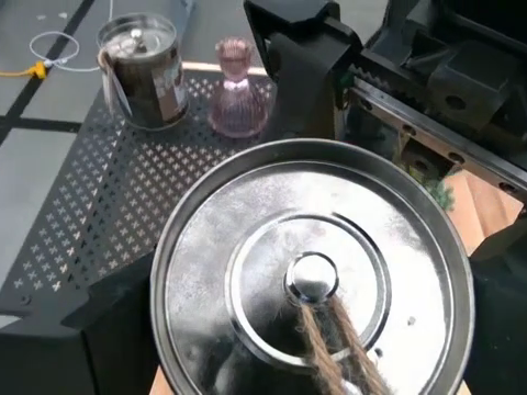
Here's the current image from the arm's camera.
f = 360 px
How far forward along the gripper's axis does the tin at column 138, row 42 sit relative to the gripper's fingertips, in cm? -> 27.5 cm
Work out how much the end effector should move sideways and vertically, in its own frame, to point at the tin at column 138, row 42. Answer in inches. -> Left: 5.5 in, up: 3.3 in
